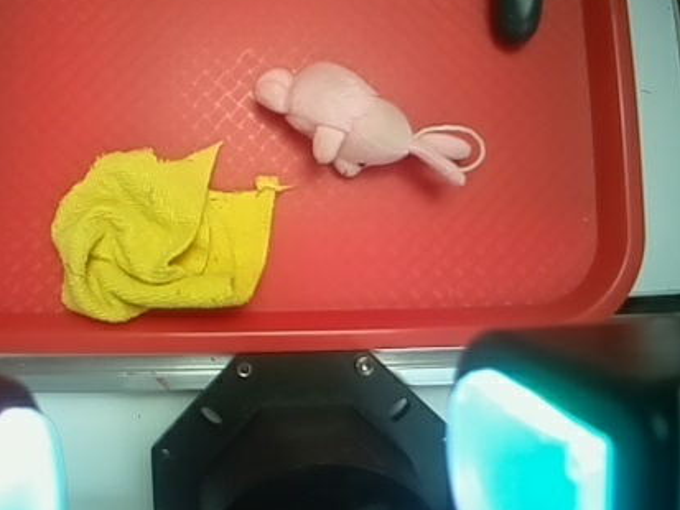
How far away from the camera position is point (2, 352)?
25.7cm

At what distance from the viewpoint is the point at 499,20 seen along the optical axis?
0.965 ft

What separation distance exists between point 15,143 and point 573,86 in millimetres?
308

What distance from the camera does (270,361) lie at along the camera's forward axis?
28.2 cm

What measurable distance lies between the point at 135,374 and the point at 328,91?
0.593 ft

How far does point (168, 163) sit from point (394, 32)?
0.142 m

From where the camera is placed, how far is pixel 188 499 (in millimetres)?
274

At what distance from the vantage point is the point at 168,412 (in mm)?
289

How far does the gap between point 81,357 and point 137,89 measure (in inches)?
5.86

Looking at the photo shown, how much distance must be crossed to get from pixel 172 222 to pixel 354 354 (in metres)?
0.115

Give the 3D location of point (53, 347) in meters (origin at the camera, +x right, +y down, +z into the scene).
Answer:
(-0.144, 0.048, 0.261)

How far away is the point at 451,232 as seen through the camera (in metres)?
0.301

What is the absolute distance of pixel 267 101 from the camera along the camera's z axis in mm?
277

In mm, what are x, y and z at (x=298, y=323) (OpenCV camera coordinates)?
(-21, 35, 284)

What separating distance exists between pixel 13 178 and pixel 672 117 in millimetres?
370

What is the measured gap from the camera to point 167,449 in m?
0.276

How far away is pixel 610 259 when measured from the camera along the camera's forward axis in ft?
1.002

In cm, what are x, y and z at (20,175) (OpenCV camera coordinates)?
(-17.0, -4.2, 26.8)
